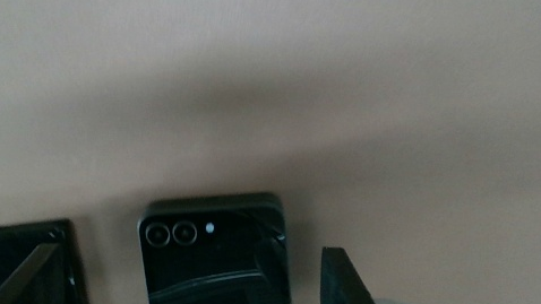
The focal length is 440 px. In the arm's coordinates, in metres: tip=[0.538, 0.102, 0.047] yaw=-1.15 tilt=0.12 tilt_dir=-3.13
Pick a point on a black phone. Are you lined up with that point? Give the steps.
Black phone: at (213, 250)
Where the gripper would land: (205, 195)
Error right in the image ≈ 0.004 m
Error up in the image ≈ -0.025 m
Image right, in the arm's axes = (cos(yaw), sin(yaw)) = (cos(-1.15), sin(-1.15)) = (0.408, -0.913)
Image up, in the arm's axes = (-sin(yaw), cos(yaw)) = (0.913, 0.408)
Move = error right * image right + error up * image up = 0.004 * (0.408, -0.913) + (-0.025) * (0.913, 0.408) = (-0.021, -0.014) m
Target = tip + move = (0.538, 0.102) + (-0.021, -0.014) = (0.517, 0.088) m
Length of the move = sqrt((-0.021)^2 + (-0.014)^2) = 0.025 m
Lined up (within 0.02 m)? 0.025 >= 0.02, so no
